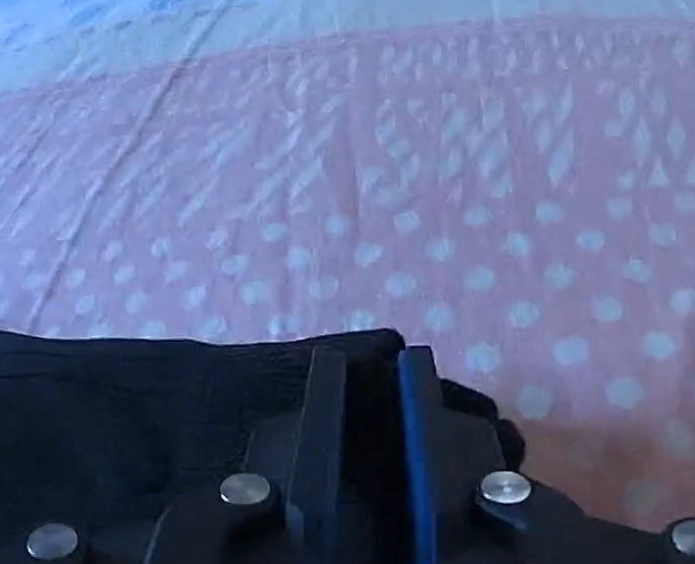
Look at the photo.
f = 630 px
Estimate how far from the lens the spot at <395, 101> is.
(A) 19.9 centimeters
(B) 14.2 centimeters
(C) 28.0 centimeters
C
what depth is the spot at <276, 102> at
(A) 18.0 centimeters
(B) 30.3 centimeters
B
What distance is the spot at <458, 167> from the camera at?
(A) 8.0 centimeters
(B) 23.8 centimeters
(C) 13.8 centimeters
B
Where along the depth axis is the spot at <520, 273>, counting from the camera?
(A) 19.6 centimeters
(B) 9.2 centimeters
A
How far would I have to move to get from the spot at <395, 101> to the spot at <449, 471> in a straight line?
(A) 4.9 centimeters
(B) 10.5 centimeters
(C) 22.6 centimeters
C
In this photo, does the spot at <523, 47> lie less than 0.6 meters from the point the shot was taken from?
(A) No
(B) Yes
B
